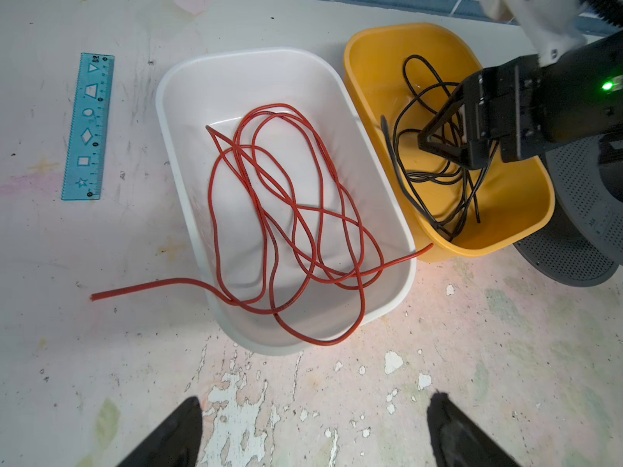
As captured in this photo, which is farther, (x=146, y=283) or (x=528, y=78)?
(x=146, y=283)

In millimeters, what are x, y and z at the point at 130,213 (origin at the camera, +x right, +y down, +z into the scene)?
(-169, -17, 249)

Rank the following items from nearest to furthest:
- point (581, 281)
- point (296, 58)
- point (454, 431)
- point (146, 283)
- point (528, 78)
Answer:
point (454, 431) → point (528, 78) → point (146, 283) → point (296, 58) → point (581, 281)

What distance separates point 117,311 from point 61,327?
40 millimetres

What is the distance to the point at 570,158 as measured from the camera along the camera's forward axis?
11.26 inches

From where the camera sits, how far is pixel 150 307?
0.734 ft

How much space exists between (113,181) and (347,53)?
10.12 inches

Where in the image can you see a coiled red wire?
(211, 203)

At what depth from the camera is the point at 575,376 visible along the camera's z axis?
27.5cm

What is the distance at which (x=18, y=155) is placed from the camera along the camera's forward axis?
0.816 feet

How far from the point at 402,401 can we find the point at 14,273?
351 mm

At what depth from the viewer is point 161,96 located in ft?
0.720

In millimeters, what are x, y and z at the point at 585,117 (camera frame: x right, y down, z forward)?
(181, -71, 179)

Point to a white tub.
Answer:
(176,133)

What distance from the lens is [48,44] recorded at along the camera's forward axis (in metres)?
0.295

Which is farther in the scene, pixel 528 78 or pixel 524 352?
pixel 524 352

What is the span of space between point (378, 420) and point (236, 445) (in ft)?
0.405

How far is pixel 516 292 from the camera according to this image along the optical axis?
0.297m

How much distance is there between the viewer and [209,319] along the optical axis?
229 mm

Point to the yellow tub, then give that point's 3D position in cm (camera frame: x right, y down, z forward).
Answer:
[516,203], at (22.3, -2.9, 28.5)
